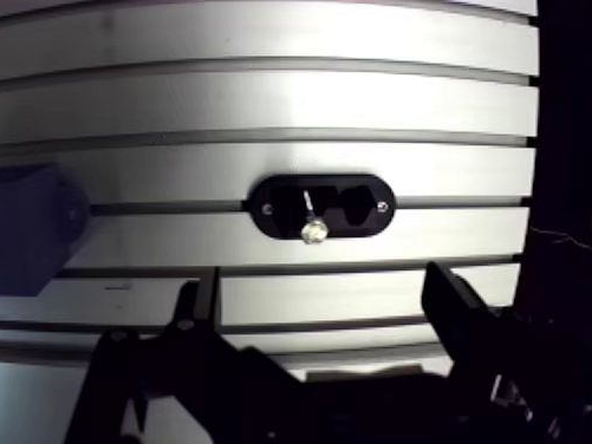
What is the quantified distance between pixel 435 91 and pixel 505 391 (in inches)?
11.33

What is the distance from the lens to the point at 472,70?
1.041ft

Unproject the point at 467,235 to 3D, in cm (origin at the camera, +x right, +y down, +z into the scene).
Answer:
(13.9, 1.1, 34.9)

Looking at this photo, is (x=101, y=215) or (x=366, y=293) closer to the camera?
(x=101, y=215)

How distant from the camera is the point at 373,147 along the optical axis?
0.32m

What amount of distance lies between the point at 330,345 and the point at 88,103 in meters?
0.26

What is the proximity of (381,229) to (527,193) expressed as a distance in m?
0.14

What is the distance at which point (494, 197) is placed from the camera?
0.35 m

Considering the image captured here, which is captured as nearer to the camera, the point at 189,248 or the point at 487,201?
the point at 189,248

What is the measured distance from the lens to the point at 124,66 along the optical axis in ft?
0.94

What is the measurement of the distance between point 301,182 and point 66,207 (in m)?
0.17

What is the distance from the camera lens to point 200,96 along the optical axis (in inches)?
11.58

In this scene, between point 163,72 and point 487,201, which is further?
point 487,201

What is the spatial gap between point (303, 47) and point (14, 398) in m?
0.39

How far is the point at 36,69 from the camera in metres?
0.27

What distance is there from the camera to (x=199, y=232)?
1.055 feet

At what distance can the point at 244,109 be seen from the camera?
11.81 inches

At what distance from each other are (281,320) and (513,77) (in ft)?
0.89

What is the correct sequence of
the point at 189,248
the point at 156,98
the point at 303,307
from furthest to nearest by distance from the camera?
the point at 303,307 > the point at 189,248 > the point at 156,98

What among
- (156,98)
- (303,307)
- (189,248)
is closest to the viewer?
(156,98)

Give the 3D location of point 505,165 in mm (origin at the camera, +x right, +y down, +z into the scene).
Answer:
(169, -45, 336)

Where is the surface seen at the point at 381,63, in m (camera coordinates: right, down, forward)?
(0.063, -0.114, 0.309)

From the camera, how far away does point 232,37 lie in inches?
11.24
